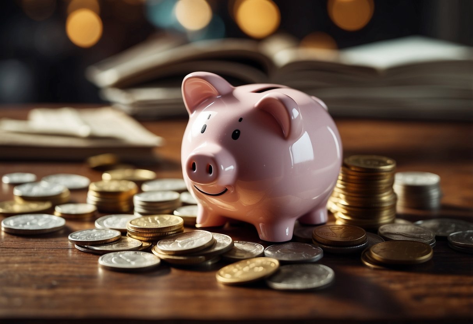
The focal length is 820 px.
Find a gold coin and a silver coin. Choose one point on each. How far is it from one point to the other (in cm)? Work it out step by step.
Gold coin: at (401, 252), depth ~ 31.8 cm
Silver coin: at (301, 277), depth ~ 29.8 cm
Gap across the image ~ 4.1 cm
Depth gap = 31.8 - 29.8 = 2.0 cm
Total distance = sqrt(gap across the image**2 + depth gap**2) = sqrt(4.1**2 + 2.0**2) = 4.6 cm
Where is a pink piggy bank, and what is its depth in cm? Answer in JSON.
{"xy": [257, 155], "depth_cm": 32.6}
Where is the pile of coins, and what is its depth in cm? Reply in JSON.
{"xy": [193, 247], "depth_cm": 31.4}
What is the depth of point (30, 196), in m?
0.402
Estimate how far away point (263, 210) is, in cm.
33.7
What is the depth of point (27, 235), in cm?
35.3
